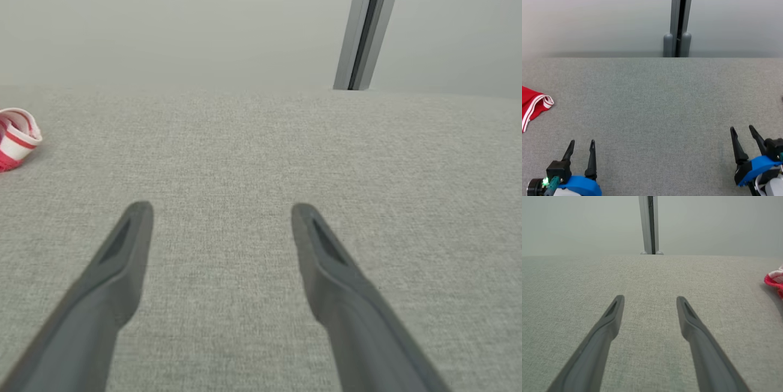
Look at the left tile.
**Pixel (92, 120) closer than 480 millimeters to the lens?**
Yep

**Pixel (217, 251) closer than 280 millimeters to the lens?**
Yep

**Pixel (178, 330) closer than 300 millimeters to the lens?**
Yep

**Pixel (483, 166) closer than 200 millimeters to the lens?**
Nope

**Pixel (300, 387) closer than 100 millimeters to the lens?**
Nope

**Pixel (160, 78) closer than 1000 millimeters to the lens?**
Yep

